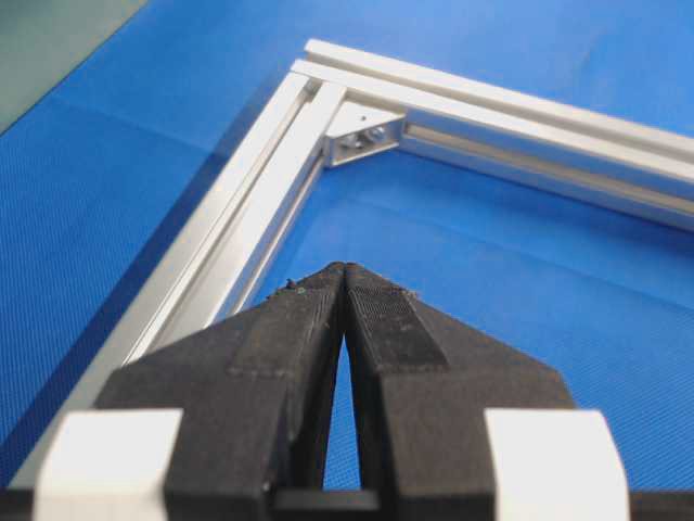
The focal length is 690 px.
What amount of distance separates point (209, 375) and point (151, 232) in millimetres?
221

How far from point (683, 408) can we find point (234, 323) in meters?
0.217

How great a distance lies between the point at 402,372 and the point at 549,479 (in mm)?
21

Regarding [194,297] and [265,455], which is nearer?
[265,455]

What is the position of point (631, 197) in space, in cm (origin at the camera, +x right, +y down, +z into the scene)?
(13.7, -2.7, 31.8)

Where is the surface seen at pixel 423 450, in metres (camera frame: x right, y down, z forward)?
(0.008, 0.018, 0.065)

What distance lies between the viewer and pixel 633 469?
0.238m

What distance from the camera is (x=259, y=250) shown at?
25.2cm

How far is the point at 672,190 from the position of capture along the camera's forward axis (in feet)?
1.023

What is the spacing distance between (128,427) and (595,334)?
23.9cm

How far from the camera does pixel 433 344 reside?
0.090 metres

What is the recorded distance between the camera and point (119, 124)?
0.329 meters

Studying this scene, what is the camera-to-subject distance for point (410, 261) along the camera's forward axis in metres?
0.287

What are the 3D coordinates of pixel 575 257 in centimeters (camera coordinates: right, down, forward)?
(10.4, 0.1, 29.7)

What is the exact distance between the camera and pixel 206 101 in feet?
1.129

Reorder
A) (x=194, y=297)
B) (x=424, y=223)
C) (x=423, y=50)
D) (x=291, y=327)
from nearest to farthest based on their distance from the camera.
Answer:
1. (x=291, y=327)
2. (x=194, y=297)
3. (x=424, y=223)
4. (x=423, y=50)

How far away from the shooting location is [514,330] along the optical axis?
27.0 cm

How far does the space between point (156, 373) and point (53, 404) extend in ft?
0.591

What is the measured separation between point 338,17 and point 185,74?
0.331ft

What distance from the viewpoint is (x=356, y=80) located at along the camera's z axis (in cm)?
31.6

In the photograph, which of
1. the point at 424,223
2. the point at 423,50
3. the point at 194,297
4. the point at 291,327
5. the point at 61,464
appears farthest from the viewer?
the point at 423,50

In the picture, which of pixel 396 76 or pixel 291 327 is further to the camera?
pixel 396 76

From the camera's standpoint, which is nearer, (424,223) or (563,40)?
(424,223)
